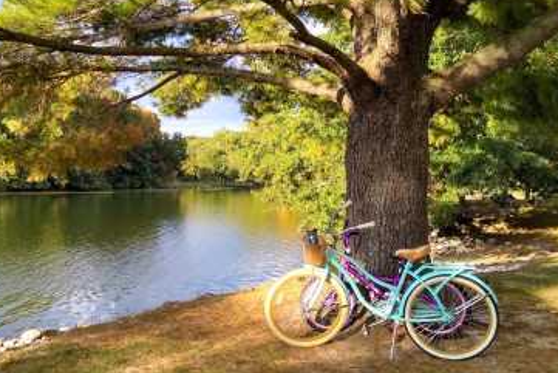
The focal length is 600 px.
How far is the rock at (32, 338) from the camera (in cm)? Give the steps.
Edges: (17, 342), (43, 331)
Physical size ≈ 38.4 cm
Apparent size = √((43 - 17)² + (342 - 331)²) = 28 px
Distance = focal length × physical size / apparent size = 600 × 38.4 / 28 = 822.9 cm
